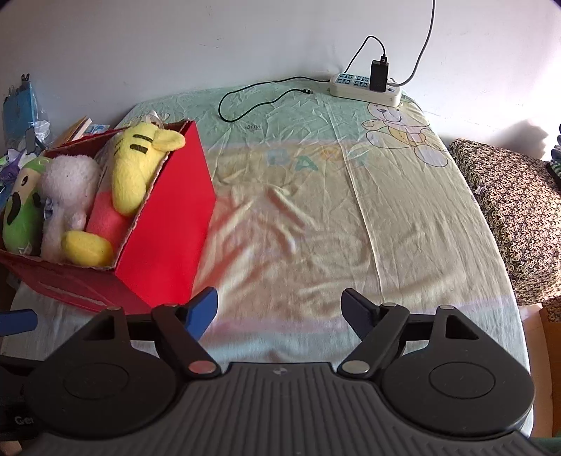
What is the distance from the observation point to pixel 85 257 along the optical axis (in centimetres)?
15.1

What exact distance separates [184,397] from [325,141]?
0.444m

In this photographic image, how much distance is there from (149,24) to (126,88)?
218 millimetres

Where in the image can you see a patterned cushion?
(519, 210)

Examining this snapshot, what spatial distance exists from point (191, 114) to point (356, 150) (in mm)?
384

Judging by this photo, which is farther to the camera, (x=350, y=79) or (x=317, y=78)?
(x=317, y=78)

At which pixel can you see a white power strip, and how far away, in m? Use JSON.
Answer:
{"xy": [365, 88], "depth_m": 0.511}

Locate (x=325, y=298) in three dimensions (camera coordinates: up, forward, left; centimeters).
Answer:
(-7.4, 26.5, -4.6)

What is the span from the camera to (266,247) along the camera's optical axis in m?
0.309

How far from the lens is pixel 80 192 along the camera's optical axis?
0.194 metres

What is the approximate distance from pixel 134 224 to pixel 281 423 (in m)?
0.174

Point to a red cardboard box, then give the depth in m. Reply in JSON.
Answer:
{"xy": [168, 225], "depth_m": 0.225}

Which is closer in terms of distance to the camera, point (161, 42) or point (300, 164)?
point (300, 164)

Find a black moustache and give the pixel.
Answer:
[15,206]

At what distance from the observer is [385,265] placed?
28.3cm

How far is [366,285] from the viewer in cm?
27.0

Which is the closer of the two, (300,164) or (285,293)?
(285,293)

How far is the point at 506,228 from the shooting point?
0.446 meters

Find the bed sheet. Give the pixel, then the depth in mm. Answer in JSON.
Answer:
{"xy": [333, 218], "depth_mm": 331}

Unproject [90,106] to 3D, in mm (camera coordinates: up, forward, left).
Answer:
(402, 625, 629)

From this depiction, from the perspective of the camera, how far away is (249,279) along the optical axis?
11.16 inches

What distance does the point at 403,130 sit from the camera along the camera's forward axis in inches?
17.96
